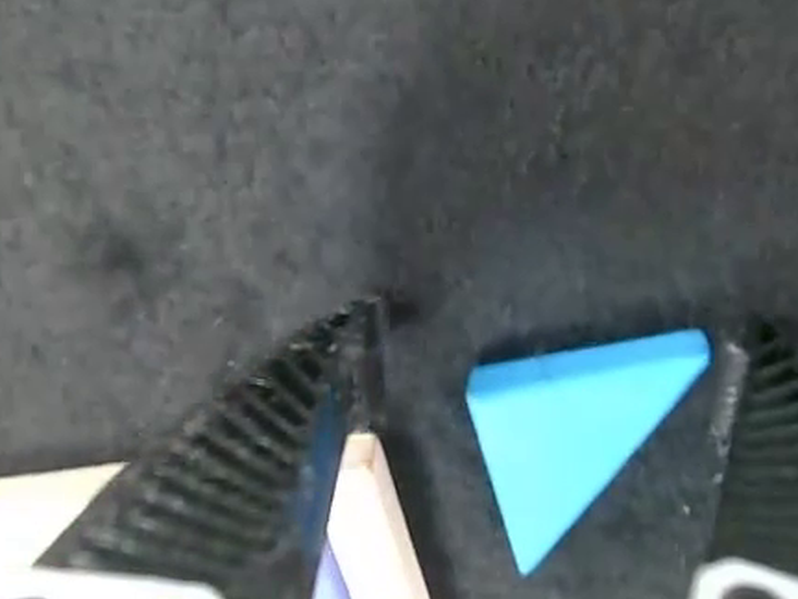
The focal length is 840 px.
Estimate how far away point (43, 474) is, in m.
0.145
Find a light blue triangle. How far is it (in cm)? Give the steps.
Location: (562, 418)
Edges: (509, 363), (623, 462)
Apparent size = √((623 - 509)² + (462 - 363)²) = 151 px
Physical size ≈ 2.2 cm
Distance = focal length · physical size / apparent size = 840 · 2.2 / 151 = 12.2 cm
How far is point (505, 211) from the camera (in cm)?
11.6
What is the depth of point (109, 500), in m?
0.090
